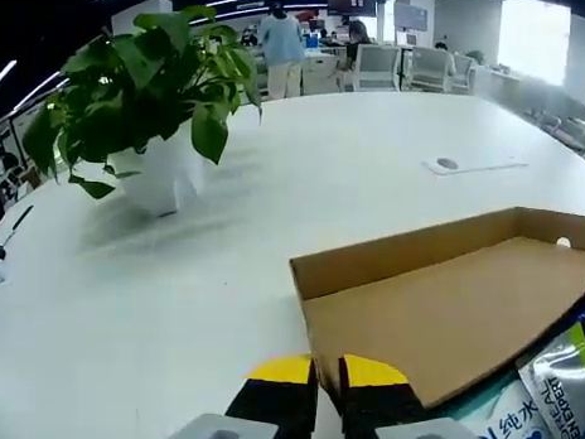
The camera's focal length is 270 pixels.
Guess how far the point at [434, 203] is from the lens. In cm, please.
33.5

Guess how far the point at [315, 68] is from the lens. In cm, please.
253.8

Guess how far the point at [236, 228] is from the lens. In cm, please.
34.1

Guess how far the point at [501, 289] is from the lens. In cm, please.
15.3

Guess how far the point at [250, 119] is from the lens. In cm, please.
70.4

